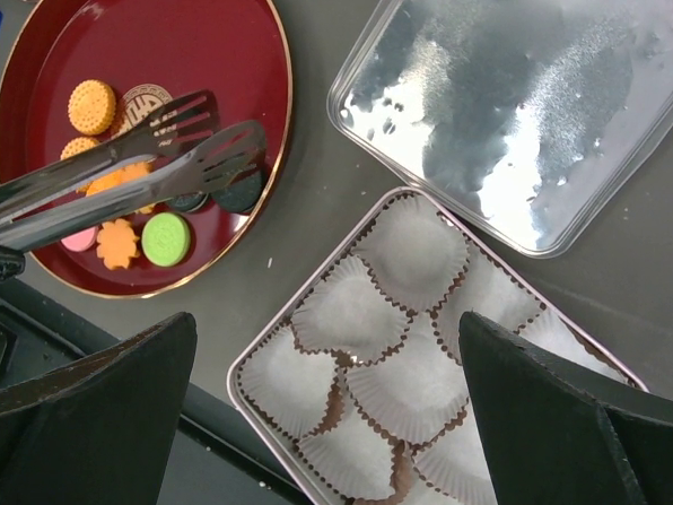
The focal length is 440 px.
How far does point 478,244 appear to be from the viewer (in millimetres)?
259

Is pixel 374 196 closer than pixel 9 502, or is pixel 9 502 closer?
pixel 9 502

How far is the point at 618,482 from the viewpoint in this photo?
67 millimetres

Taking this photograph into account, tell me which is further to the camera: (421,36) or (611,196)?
(421,36)

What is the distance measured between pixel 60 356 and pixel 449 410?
351mm

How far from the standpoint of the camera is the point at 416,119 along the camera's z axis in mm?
298

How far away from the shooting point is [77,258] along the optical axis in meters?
0.397

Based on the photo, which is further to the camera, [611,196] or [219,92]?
[219,92]

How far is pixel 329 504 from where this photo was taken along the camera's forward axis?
0.270 metres

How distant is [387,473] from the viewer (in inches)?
10.85

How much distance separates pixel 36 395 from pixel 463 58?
0.966 feet

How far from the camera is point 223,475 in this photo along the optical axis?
0.342m

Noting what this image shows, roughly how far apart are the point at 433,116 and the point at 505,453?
23.5cm

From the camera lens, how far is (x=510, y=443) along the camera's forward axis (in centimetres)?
10.6

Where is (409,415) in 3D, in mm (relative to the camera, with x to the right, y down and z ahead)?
(46, 102, 276)

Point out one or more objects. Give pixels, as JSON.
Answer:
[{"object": "pink tin", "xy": [305, 285]}]

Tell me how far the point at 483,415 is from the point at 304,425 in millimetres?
191

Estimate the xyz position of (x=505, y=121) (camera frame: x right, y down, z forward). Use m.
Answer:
(0.109, -0.085, 0.286)
